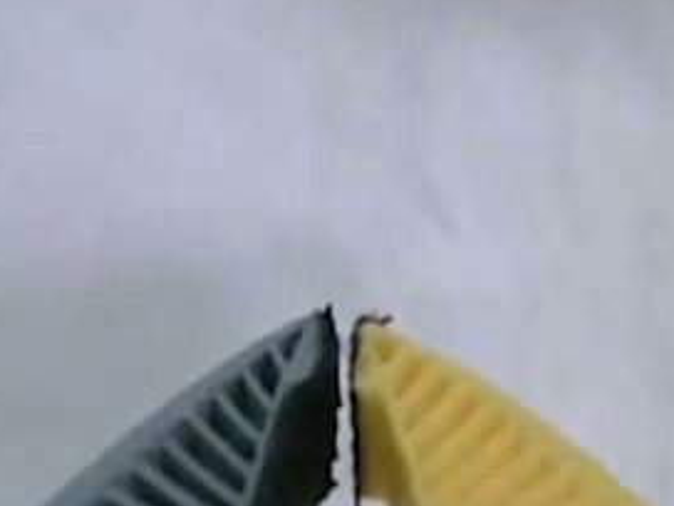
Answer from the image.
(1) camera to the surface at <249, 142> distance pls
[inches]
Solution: Around 6.3 in.
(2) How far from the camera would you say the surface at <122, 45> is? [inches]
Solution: Around 6.4 in.
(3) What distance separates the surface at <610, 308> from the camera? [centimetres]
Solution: Around 14.9 cm.
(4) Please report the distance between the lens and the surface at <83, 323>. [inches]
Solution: Around 6.4 in.
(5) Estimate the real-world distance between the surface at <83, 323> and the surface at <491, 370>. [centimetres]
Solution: Around 5.8 cm.
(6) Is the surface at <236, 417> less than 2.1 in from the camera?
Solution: No.
